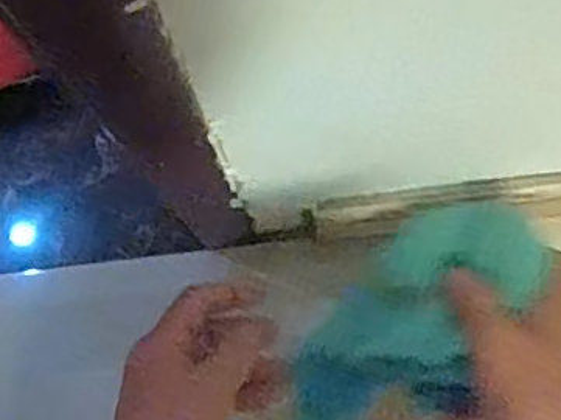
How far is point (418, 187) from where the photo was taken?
51.9 centimetres

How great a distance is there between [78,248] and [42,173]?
0.058 meters

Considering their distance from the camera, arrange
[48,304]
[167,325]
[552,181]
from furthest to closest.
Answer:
[48,304] → [552,181] → [167,325]

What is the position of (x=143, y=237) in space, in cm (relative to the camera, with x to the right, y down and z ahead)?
(-9.6, 1.9, 61.3)

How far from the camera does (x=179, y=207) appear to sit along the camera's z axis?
0.609 metres

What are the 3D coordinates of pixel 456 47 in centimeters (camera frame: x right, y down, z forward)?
(10.1, -9.3, 49.9)

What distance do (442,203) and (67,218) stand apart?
0.263 meters

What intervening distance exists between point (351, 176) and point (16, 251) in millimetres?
247

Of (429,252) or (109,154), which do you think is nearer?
(429,252)

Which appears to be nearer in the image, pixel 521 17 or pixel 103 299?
pixel 521 17

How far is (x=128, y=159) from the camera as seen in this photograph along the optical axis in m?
0.609

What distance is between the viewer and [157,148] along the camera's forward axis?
0.608 meters

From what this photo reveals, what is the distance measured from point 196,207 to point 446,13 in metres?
0.222

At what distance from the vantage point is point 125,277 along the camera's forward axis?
2.000ft

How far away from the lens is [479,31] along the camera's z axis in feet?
1.620

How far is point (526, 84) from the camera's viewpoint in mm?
495

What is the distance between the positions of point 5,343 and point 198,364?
0.714 feet

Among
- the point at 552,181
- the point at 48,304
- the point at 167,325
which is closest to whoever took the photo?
the point at 167,325

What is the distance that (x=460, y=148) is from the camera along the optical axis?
0.512 metres

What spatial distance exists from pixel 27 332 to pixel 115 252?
80 millimetres

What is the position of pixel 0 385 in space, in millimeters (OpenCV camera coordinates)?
(-189, 118, 597)

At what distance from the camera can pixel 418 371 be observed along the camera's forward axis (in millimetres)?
438

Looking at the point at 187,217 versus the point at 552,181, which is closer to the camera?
the point at 552,181
